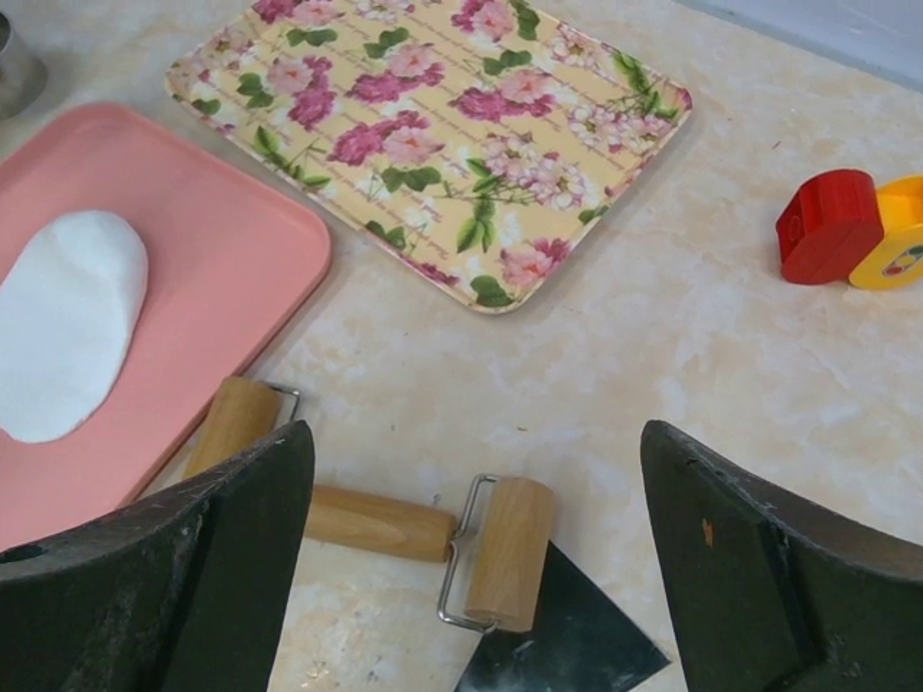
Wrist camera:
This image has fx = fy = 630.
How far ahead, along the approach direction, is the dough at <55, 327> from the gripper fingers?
Approximately 149 mm
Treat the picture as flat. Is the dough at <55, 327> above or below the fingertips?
Above
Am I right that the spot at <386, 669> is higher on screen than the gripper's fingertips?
No
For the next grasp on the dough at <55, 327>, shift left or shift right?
Left
